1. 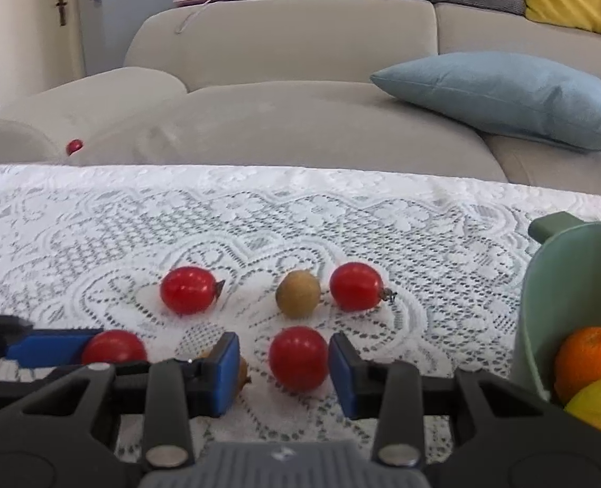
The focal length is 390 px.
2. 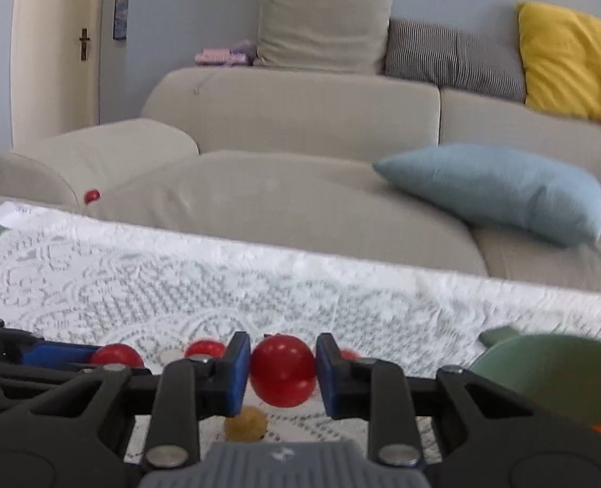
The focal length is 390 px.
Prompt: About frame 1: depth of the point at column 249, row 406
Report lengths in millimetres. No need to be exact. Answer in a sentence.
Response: Relative to the camera, the point at column 249, row 406 sits at a depth of 176 mm.

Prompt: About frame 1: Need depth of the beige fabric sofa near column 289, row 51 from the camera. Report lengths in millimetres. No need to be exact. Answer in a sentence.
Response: The distance between the camera and the beige fabric sofa near column 289, row 51 comes out to 1048 mm.

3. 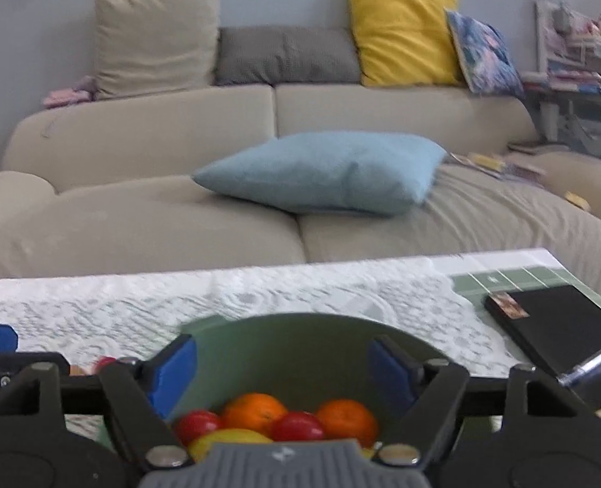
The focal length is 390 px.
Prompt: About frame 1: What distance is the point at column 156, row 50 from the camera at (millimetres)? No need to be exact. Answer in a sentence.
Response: The distance between the camera and the point at column 156, row 50 comes out to 1103 mm.

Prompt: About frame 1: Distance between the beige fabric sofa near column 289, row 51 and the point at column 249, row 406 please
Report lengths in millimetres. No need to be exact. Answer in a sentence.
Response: Measured in 3D, the distance from the beige fabric sofa near column 289, row 51 to the point at column 249, row 406 is 1077 mm.

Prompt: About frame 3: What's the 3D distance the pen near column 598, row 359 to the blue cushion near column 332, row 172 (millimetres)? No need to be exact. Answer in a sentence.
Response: The distance from the pen near column 598, row 359 to the blue cushion near column 332, row 172 is 515 mm.

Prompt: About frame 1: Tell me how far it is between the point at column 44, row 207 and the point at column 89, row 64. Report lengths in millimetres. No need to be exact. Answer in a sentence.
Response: Measured in 3D, the distance from the point at column 44, row 207 to the point at column 89, row 64 is 2665 mm.

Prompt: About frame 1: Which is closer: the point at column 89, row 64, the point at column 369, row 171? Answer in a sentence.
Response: Of the two, the point at column 89, row 64 and the point at column 369, row 171, the one nearest the camera is the point at column 369, row 171.

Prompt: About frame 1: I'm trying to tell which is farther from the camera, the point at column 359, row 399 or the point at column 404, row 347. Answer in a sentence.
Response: Of the point at column 359, row 399 and the point at column 404, row 347, the one with the larger depth is the point at column 404, row 347.

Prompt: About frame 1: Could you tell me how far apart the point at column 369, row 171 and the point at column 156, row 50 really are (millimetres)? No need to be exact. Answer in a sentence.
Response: The straight-line distance between the point at column 369, row 171 and the point at column 156, row 50 is 1013 mm.

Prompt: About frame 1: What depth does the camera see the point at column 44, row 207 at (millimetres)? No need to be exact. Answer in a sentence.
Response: The point at column 44, row 207 is at a depth of 389 mm.

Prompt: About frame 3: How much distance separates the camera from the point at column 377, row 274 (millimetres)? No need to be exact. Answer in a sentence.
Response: The camera is separated from the point at column 377, row 274 by 504 mm.

